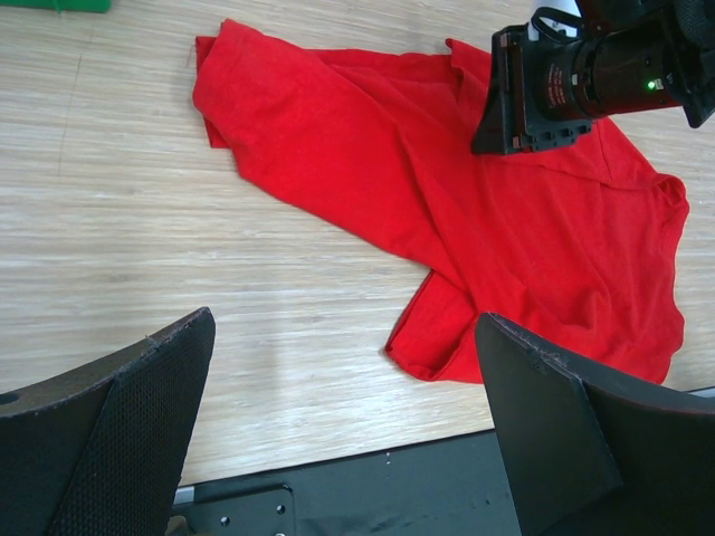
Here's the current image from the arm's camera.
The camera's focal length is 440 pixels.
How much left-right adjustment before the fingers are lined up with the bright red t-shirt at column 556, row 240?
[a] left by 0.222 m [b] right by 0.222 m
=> b
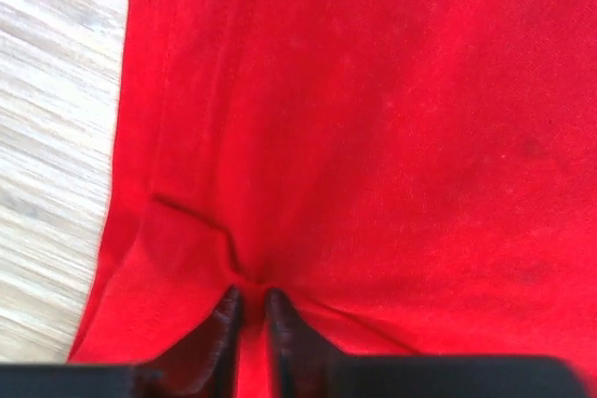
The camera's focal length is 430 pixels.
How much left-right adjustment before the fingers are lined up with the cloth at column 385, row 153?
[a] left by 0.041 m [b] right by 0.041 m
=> b
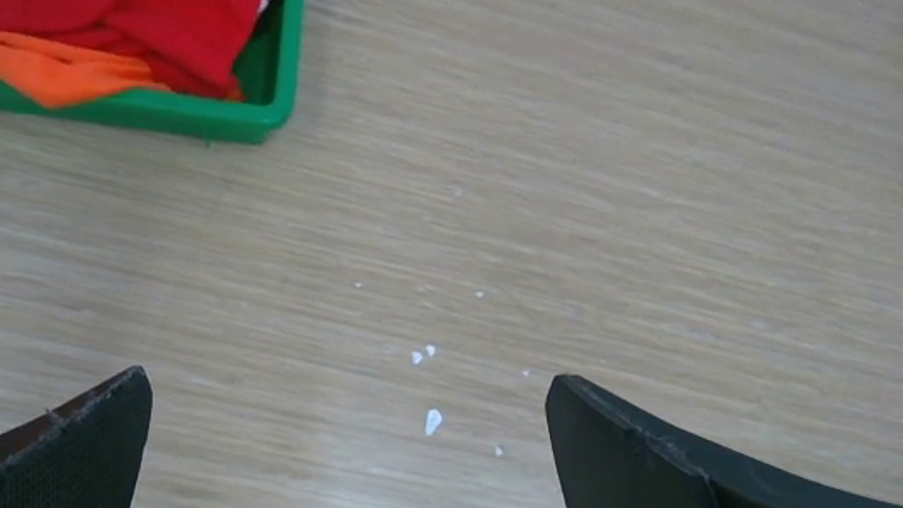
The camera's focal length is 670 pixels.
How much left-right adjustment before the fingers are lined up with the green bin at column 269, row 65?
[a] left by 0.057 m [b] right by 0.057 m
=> a
